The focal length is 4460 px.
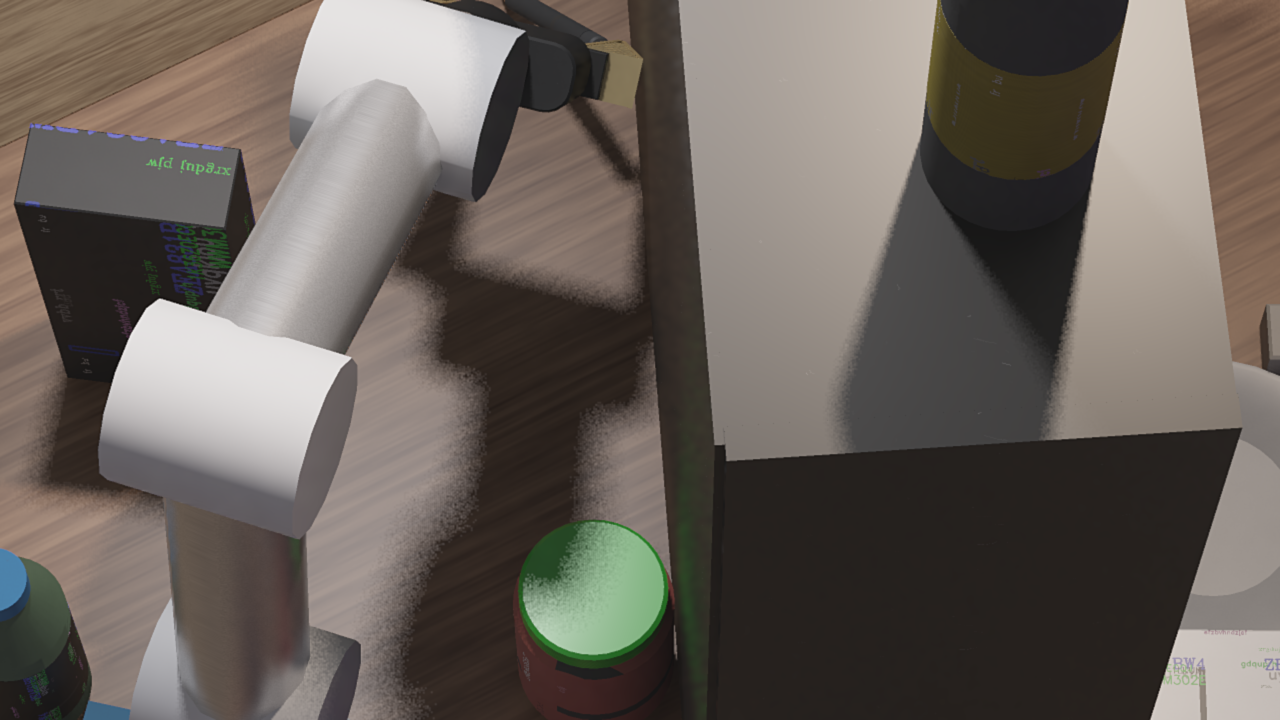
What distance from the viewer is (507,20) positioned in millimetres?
1947

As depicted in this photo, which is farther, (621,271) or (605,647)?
(621,271)

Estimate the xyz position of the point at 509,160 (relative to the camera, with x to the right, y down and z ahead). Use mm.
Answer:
(-64, -98, 2193)

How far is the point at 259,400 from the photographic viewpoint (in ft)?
5.539

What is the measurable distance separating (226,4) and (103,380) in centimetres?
110.2

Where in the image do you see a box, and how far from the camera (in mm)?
(125, 233), 1981 mm

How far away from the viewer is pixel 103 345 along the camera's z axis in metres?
2.104

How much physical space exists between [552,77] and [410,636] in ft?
0.968

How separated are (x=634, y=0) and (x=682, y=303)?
424mm

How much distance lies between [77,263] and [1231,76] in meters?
0.588

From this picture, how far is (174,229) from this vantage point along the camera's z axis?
1.969 meters

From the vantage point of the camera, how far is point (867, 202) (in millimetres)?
1511

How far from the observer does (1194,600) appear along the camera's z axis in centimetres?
209.4

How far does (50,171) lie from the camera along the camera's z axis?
1973 mm

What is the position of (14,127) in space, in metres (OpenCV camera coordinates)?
(-0.445, -0.165, 3.174)

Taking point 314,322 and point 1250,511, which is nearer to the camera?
point 314,322

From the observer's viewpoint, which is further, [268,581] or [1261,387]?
[1261,387]

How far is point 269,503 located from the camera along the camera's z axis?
169.4cm
